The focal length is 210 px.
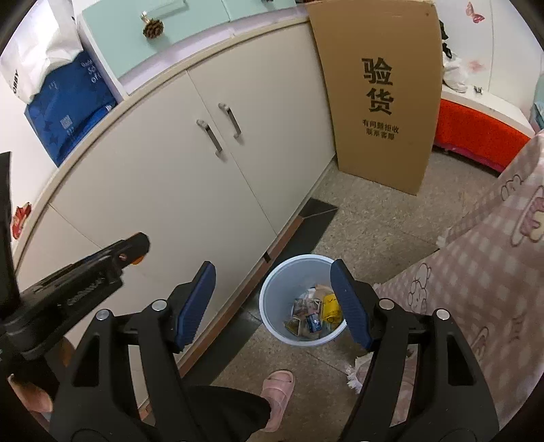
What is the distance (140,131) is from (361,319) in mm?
430

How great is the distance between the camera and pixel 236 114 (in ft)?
1.60

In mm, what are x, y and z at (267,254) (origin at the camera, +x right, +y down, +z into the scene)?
(-23, 185, 849)

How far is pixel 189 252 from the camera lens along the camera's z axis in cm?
52.1

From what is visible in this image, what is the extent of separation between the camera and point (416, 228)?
0.74 meters

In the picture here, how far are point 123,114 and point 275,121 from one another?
0.44 m

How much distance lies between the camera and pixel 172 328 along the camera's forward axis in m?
0.06

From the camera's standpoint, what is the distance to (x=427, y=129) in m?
0.57

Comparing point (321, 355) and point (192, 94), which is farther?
point (321, 355)

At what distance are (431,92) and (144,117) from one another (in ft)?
2.64

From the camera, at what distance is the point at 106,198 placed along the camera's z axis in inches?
12.09

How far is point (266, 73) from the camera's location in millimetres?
505

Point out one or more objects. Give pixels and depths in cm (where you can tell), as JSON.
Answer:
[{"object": "pink slipper", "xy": [277, 391]}, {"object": "floor", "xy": [357, 231], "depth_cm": 83.0}, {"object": "white cupboard", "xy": [170, 177], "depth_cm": 41.3}, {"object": "cardboard box", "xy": [384, 102], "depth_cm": 61.0}, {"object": "pink checked cloth", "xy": [476, 272]}]

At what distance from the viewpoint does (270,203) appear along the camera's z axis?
0.74 metres

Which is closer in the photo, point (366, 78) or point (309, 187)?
point (366, 78)

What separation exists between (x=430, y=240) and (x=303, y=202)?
609 mm

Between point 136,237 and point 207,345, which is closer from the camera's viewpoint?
point 136,237

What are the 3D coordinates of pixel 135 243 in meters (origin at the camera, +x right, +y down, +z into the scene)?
(-0.109, 0.027, 0.139)
